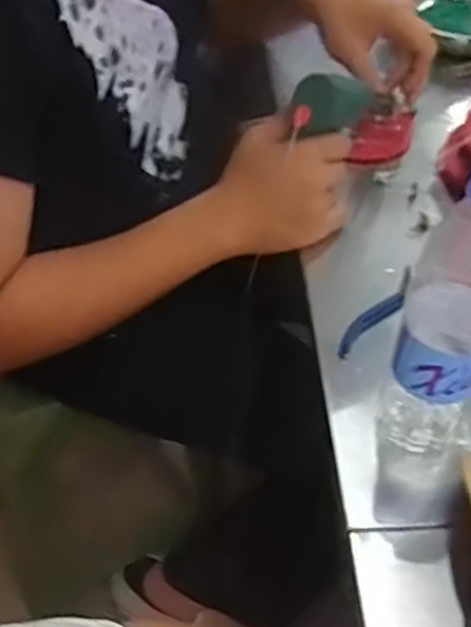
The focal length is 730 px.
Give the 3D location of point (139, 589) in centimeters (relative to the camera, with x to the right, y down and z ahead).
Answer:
(-15.0, 43.1, 107.6)

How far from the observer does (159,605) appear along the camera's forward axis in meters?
1.052

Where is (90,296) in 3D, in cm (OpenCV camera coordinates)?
(-12.7, -0.9, 66.2)

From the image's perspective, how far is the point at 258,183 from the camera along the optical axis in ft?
2.135

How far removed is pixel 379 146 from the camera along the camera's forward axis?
31.12 inches

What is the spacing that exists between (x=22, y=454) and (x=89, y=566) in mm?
266

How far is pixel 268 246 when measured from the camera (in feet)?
2.176

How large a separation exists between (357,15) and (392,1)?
0.035 m

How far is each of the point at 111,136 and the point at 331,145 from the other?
0.189 meters

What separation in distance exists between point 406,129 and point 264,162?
241 millimetres

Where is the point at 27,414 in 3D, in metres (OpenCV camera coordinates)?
(-0.253, 0.129, 0.892)

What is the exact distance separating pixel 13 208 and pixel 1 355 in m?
0.122

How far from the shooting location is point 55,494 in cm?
102.2

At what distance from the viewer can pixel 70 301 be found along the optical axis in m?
0.658

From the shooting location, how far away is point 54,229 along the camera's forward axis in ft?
2.187

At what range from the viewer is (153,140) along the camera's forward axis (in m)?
0.746

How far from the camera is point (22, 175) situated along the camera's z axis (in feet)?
2.031

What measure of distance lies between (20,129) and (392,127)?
0.385 meters
